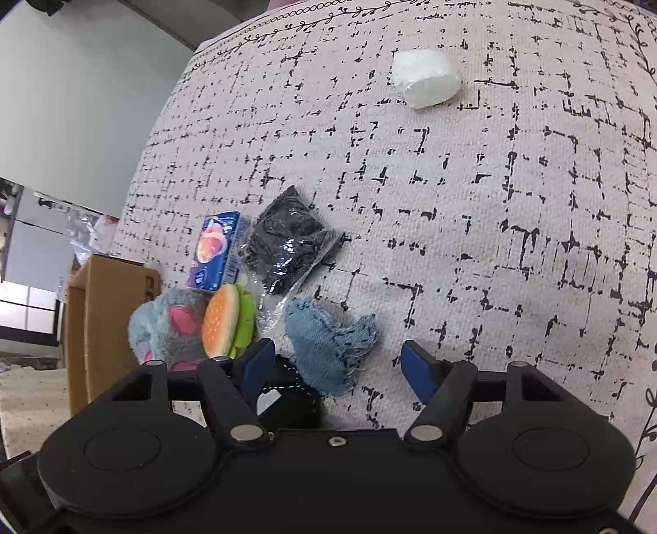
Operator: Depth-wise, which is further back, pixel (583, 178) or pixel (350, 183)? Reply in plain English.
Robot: Pixel (350, 183), I'd say.
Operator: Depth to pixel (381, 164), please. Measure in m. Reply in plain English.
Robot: Close to 0.194 meters.
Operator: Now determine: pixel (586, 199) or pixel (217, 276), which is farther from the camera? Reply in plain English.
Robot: I'd go with pixel (217, 276).
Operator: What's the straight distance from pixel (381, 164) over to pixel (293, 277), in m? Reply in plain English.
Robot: Best guess: 0.094 meters.
